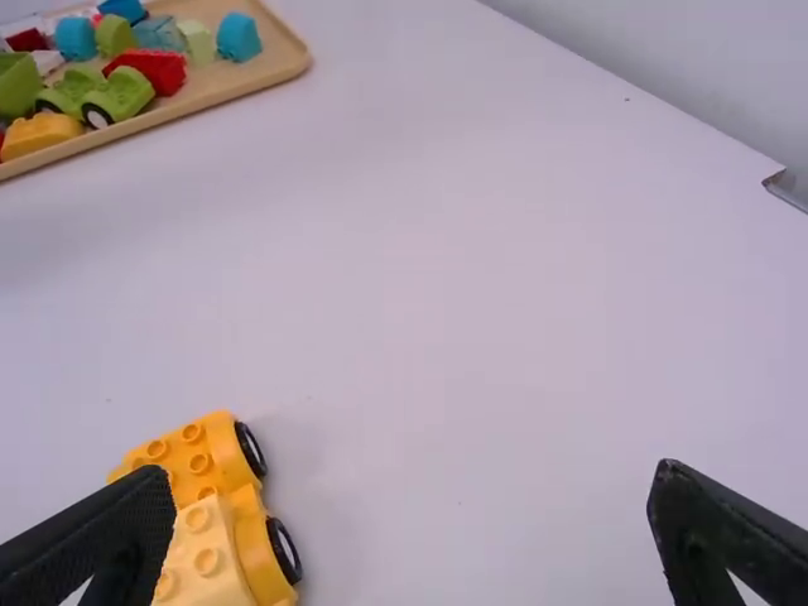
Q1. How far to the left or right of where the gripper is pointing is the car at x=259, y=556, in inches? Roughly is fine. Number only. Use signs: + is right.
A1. -2

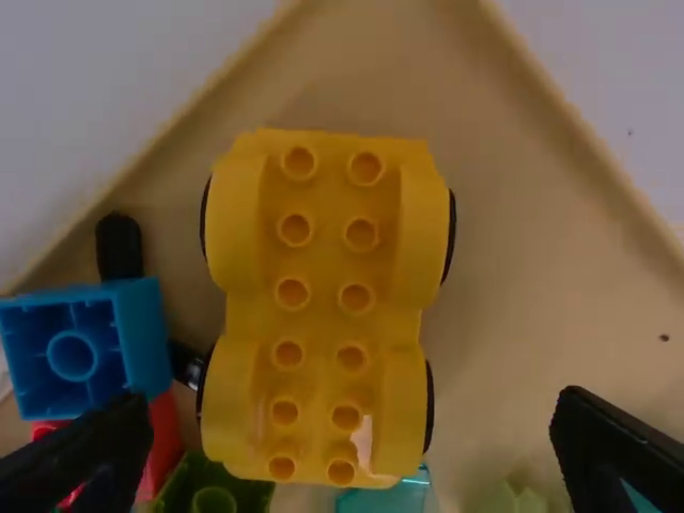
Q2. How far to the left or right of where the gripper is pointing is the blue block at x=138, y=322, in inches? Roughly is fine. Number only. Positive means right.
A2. -2

